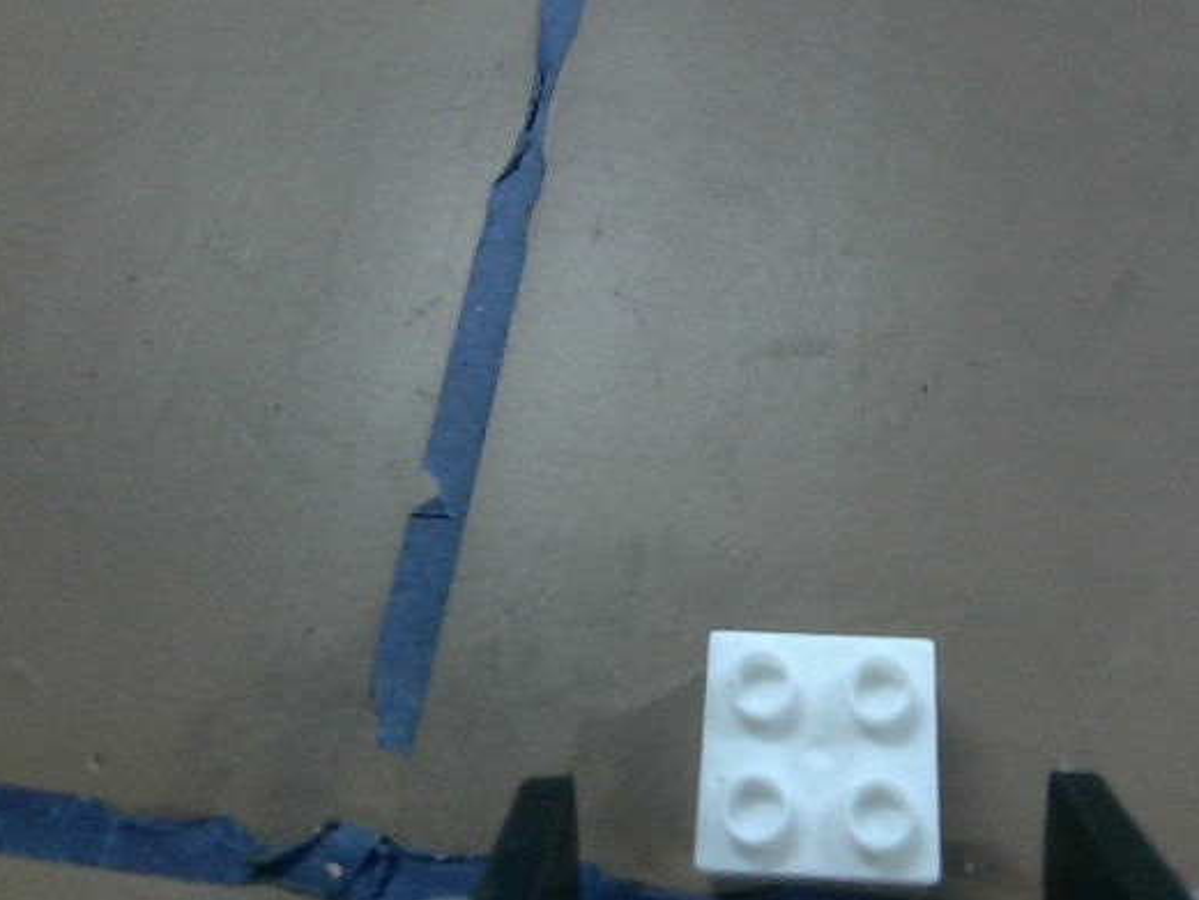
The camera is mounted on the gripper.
Operator: Tell me the width of the block at <820, 767> in the real world. (in meters)
Robot: 0.031m
Operator: i need the depth for the block at <820, 767>
(in meters)
Robot: 0.141m
